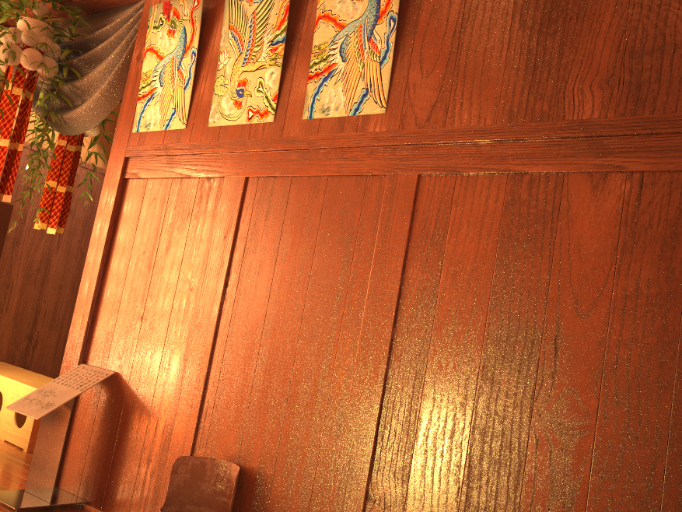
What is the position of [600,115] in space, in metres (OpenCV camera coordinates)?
(0.72, -0.39, 1.85)

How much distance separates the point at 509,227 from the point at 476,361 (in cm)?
40

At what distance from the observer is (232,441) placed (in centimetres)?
249

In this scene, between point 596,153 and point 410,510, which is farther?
point 410,510

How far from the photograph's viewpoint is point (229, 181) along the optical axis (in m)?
2.78

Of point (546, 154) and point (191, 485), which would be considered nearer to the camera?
point (546, 154)

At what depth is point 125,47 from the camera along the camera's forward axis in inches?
140

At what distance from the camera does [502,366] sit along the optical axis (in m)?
1.90

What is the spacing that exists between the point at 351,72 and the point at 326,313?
86 cm

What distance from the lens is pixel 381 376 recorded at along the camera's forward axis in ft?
7.02

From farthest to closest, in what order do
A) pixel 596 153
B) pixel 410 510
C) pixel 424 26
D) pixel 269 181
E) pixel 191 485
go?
1. pixel 269 181
2. pixel 191 485
3. pixel 424 26
4. pixel 410 510
5. pixel 596 153

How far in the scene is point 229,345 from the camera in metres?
2.60

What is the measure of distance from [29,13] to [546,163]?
11.4 ft

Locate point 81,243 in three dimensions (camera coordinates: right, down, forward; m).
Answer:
(-2.09, -0.10, 5.76)

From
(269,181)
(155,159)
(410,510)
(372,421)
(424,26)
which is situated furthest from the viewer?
(155,159)

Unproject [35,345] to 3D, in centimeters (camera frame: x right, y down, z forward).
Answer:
(-235, 69, 552)

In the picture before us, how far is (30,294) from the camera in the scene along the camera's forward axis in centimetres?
547

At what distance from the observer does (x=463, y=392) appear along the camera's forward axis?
6.44ft

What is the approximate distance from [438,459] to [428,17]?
4.69ft

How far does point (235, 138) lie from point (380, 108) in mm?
712

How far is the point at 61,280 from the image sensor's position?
5.65m

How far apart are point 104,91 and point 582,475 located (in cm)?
295

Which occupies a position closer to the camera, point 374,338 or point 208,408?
point 374,338
